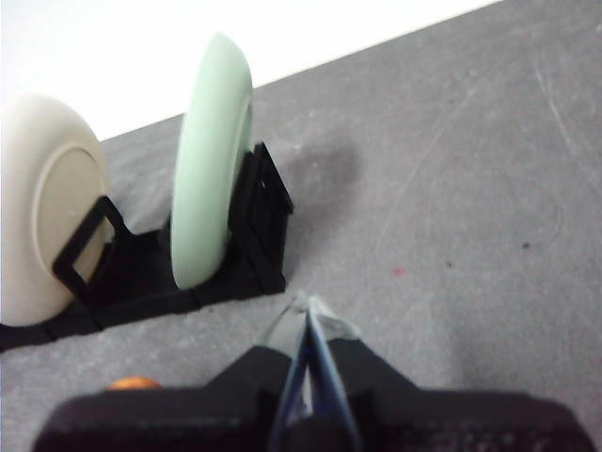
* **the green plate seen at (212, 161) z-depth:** 0.258 meters.
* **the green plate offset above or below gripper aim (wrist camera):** Up: 0.015 meters.
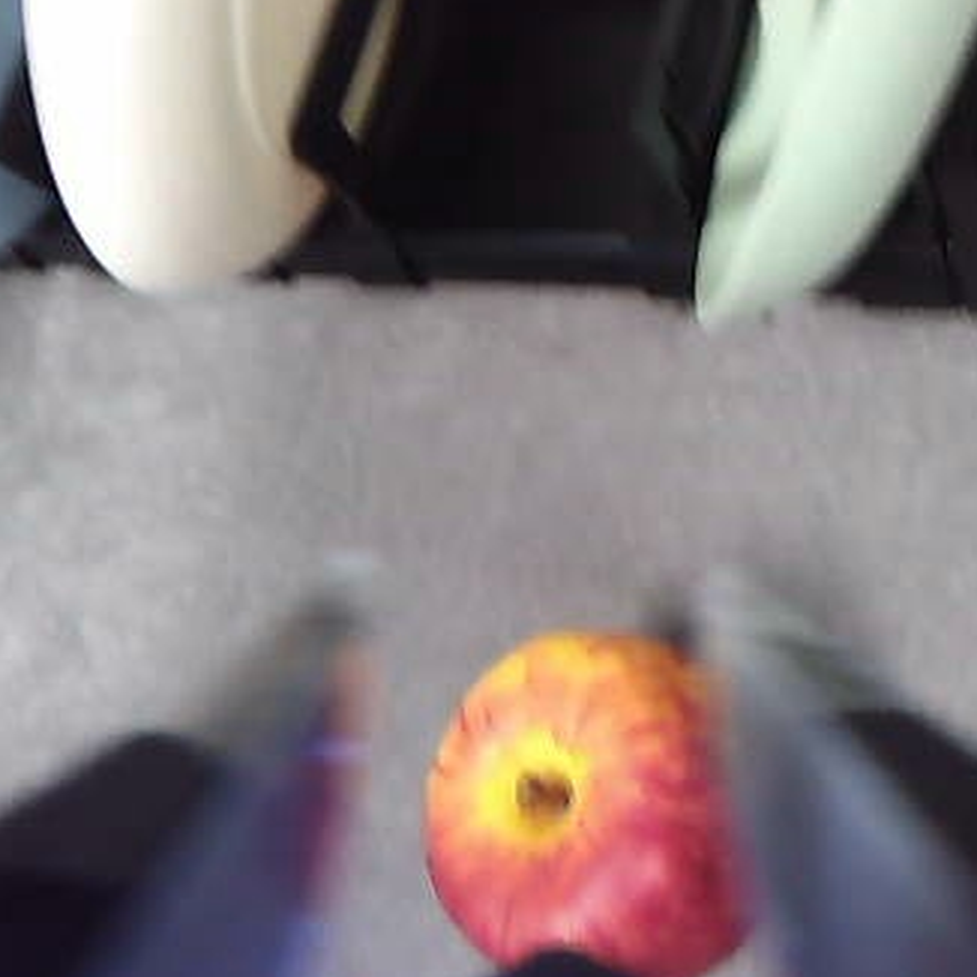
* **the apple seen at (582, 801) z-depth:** 0.258 meters.
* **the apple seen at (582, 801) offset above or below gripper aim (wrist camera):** Down: 0.103 meters.
